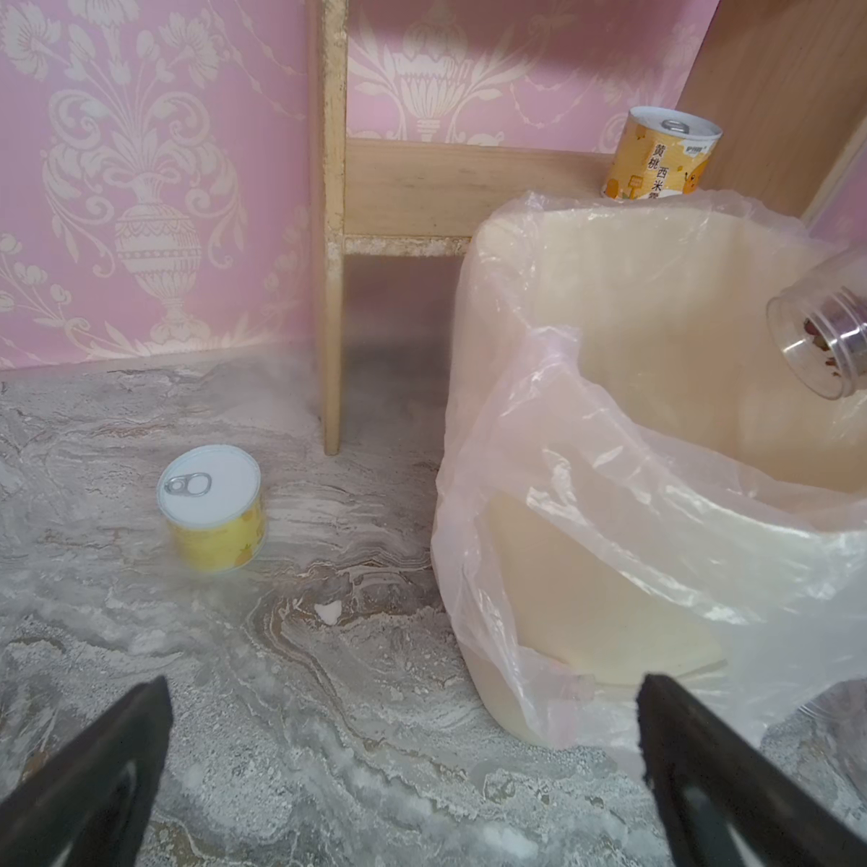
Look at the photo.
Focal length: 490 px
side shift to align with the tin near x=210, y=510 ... left 142mm
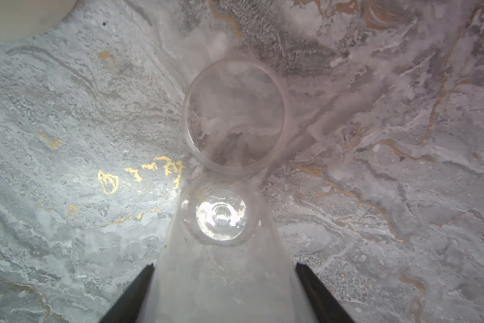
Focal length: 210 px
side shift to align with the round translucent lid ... right 6mm
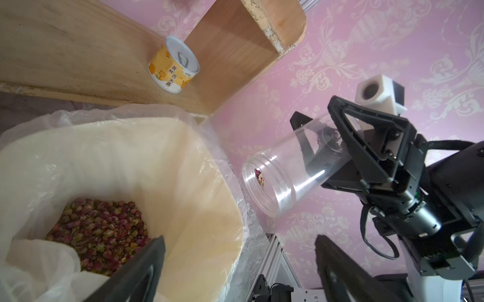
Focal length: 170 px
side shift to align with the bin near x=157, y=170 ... left 147mm
